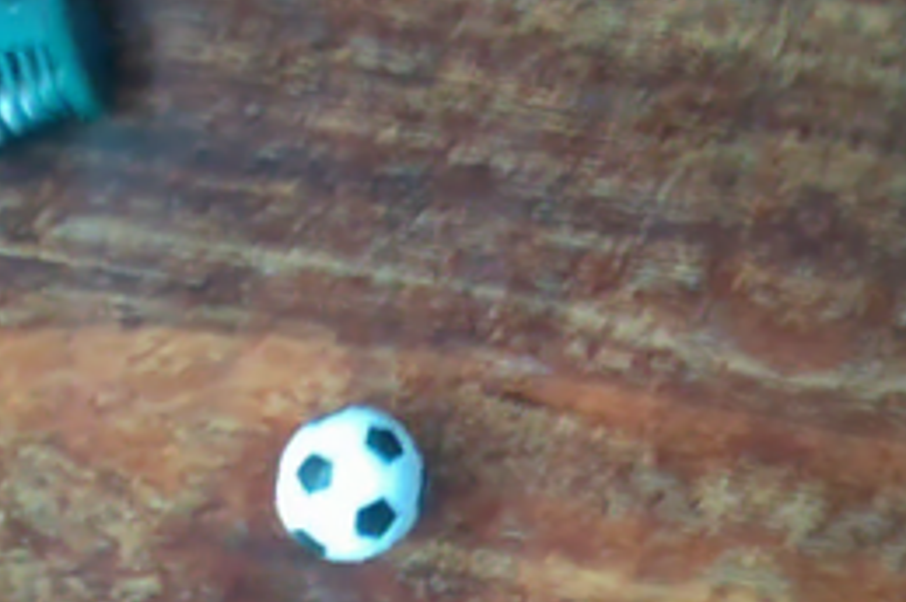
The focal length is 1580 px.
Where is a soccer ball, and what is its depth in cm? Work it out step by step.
Position in the image: (348, 477)
Edge pixels: (349, 407), (349, 561)
Span in the image = 561 - 407 = 154 px
Actual span ~ 3.5 cm
Distance from the camera = focal length * actual span / span in the image = 1580 * 3.5 / 154 = 35.9 cm
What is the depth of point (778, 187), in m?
0.394
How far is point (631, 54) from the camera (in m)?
0.391
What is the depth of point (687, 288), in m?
0.395
